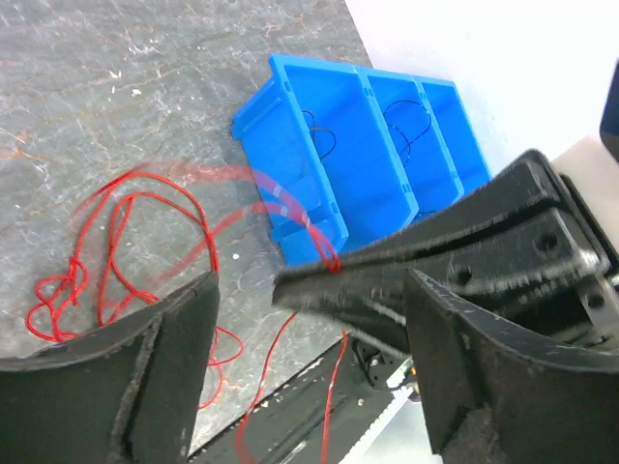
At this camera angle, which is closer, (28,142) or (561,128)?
(28,142)

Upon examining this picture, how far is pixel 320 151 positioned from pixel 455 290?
426 mm

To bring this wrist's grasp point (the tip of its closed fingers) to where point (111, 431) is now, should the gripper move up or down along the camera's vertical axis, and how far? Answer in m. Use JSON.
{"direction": "down", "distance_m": 0.018}

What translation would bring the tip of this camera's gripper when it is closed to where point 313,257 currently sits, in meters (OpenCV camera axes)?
(0.000, 0.008, 0.277)

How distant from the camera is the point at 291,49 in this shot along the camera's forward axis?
59.1cm

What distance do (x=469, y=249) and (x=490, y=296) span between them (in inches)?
0.77

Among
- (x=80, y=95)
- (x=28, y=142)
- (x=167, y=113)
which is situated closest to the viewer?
(x=28, y=142)

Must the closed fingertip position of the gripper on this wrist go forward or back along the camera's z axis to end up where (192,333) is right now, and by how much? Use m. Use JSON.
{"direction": "back", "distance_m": 0.033}

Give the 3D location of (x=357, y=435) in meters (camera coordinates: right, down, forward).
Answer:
(0.051, 0.247, 0.459)

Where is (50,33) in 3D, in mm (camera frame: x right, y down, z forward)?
(-250, -189, 355)

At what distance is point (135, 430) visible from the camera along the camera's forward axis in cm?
8.0

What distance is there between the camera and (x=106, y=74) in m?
0.380

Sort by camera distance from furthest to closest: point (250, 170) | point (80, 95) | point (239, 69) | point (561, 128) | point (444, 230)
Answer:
point (561, 128) → point (239, 69) → point (250, 170) → point (80, 95) → point (444, 230)

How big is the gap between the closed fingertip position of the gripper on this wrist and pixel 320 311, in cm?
2.9

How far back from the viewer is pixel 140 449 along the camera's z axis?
82mm

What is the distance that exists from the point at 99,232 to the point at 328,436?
327mm

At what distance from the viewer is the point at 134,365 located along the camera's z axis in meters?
0.080

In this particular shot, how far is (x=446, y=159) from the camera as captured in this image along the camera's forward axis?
588 millimetres

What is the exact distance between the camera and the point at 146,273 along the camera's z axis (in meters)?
0.353

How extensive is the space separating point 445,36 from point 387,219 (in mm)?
423

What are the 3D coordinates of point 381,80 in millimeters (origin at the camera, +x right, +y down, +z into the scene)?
(93, -215, 533)

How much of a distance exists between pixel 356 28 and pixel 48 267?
2.284 ft

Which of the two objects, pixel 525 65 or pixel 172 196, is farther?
pixel 525 65

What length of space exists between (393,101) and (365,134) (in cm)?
15.9

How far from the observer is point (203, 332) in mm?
128

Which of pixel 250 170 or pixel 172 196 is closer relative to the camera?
pixel 172 196

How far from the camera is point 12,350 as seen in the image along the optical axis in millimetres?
275
